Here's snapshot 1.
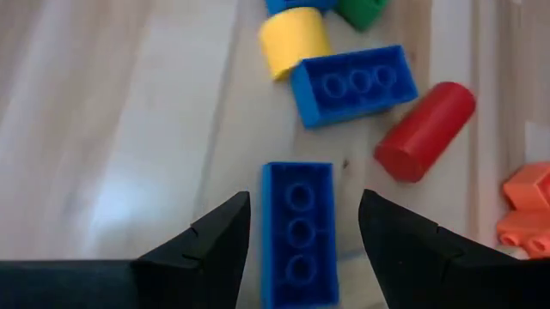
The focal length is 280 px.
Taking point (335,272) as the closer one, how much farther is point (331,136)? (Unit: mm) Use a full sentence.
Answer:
The distance from the camera to point (331,136) exceeds that to point (335,272) by 37 millimetres.
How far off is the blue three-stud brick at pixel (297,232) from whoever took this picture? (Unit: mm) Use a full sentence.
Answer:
Relative to the camera, the blue three-stud brick at pixel (297,232) sits at a depth of 124 millimetres.
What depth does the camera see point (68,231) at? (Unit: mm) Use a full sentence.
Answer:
From where the picture was taken, point (68,231) is about 119 millimetres away.
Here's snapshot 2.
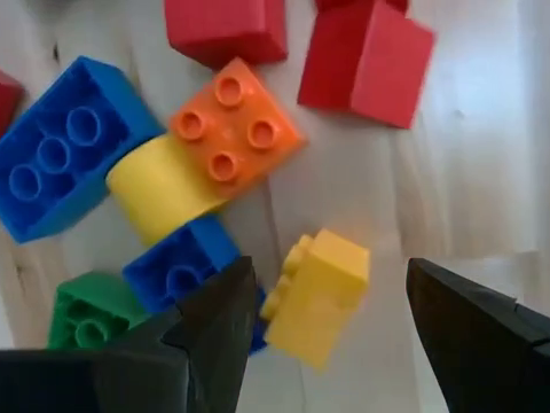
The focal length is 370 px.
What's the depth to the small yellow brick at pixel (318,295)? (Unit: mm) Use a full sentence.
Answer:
The photo places the small yellow brick at pixel (318,295) at a depth of 106 millimetres.
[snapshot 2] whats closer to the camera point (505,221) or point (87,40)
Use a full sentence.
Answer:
Out of point (505,221) and point (87,40), closest to the camera is point (505,221).
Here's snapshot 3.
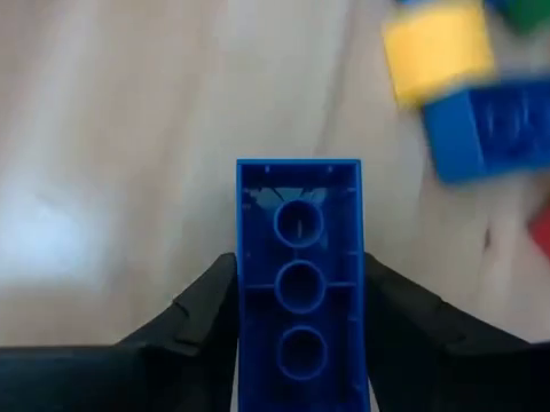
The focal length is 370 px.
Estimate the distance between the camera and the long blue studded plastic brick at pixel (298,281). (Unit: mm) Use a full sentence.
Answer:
In this image, the depth of the long blue studded plastic brick at pixel (298,281) is roughly 95 millimetres.
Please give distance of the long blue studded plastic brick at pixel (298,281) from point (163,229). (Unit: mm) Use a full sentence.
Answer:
The estimated distance from point (163,229) to the long blue studded plastic brick at pixel (298,281) is 46 millimetres.
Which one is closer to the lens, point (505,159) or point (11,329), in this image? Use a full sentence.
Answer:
From the camera's viewpoint, the closer of point (505,159) and point (11,329) is point (11,329).
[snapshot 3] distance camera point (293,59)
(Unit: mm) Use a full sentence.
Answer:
From where the picture was taken, point (293,59) is about 132 millimetres away.
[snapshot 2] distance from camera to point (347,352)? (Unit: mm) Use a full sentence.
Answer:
The distance from the camera to point (347,352) is 137 millimetres.
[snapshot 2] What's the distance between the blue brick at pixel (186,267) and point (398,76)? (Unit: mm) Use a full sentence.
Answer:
The vector from the blue brick at pixel (186,267) to point (398,76) has a length of 89 millimetres.
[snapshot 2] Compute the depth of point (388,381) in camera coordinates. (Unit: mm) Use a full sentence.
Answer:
The estimated depth of point (388,381) from the camera is 134 millimetres.
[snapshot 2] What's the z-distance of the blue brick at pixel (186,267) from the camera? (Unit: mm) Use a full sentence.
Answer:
In camera coordinates, the blue brick at pixel (186,267) has a depth of 124 millimetres.
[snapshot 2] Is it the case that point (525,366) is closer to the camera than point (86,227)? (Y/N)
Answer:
Y.
